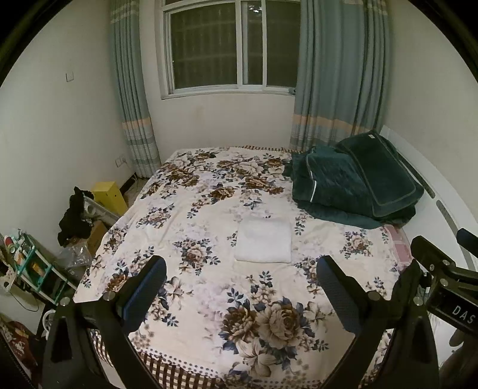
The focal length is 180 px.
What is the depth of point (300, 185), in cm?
72.2
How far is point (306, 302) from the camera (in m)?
0.433
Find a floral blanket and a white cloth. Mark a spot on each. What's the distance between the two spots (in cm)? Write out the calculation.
Floral blanket: at (224, 322), depth ≈ 39.6 cm
White cloth: at (263, 239), depth ≈ 57.5 cm
Difference in the image plane ≈ 21.9 cm
Depth difference = 57.5 - 39.6 = 17.9 cm
Total distance = √(difference in the image plane² + depth difference²) = √(21.9² + 17.9²) = 28.3 cm
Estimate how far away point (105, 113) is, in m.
0.978
